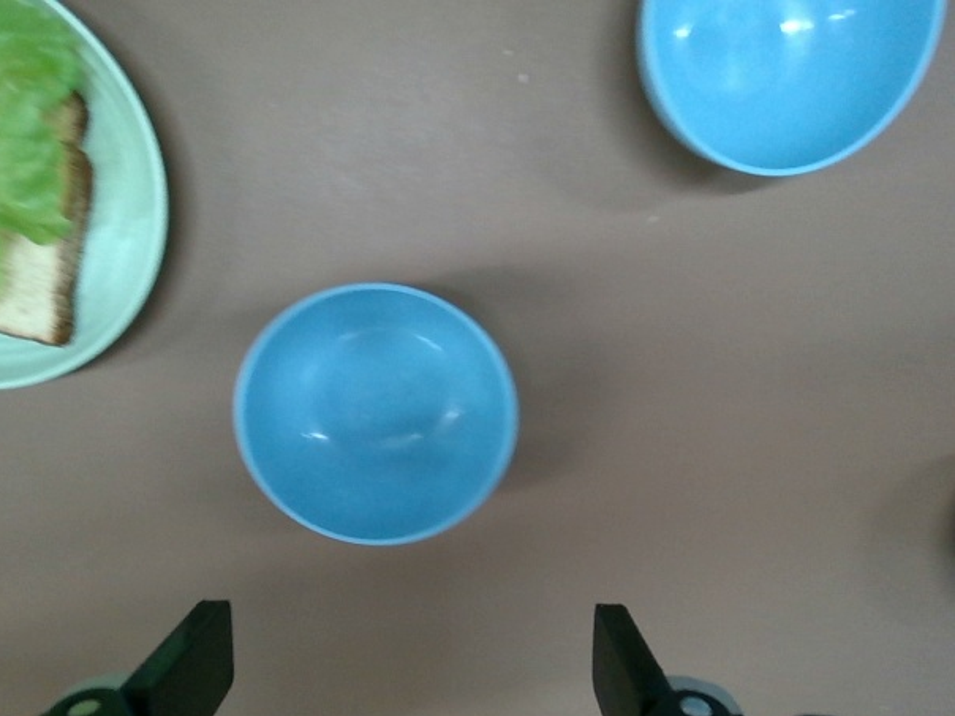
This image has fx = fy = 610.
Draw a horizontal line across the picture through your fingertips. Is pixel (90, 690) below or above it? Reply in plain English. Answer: Pixel (90, 690) appears below the fingertips in the picture.
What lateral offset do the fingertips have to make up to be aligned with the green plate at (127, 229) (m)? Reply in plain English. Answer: Lining my fingers up with the green plate at (127, 229) takes a sideways move of 0.156 metres to the left.
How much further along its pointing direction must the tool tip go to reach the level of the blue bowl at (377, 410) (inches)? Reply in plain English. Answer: For the fingertips to be even with the blue bowl at (377, 410), the arm must advance 7.0 inches.
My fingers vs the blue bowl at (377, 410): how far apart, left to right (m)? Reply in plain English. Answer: The TCP must translate sideways to align with the blue bowl at (377, 410), by 0.032 metres to the left.
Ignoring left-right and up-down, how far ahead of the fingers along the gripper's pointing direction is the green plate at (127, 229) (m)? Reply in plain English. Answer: The forward distance from the fingertips along the gripper's axis to the green plate at (127, 229) is 0.157 metres.
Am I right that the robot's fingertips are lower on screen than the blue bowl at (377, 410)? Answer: Yes.
